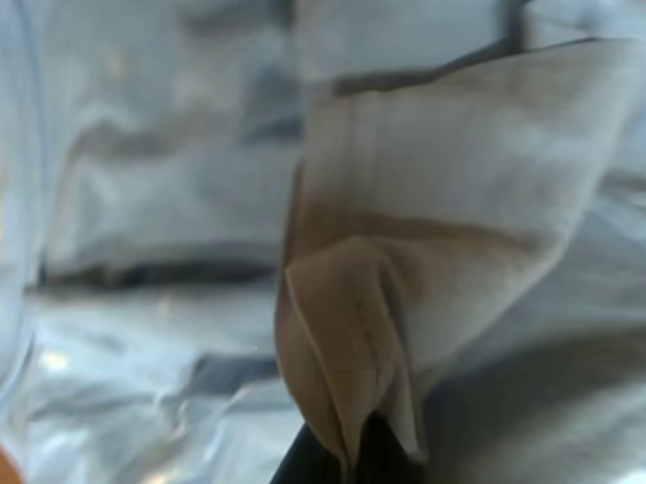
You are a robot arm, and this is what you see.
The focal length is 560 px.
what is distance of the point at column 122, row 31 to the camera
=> 18.9 centimeters
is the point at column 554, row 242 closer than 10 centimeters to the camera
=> nope
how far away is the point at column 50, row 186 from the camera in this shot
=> 22.0 centimeters
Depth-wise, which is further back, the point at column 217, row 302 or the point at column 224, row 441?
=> the point at column 224, row 441
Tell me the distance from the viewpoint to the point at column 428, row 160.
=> 18.4 centimeters
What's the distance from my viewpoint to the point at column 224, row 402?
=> 24.8 centimeters
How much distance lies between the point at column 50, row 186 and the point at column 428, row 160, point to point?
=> 14.5 centimeters
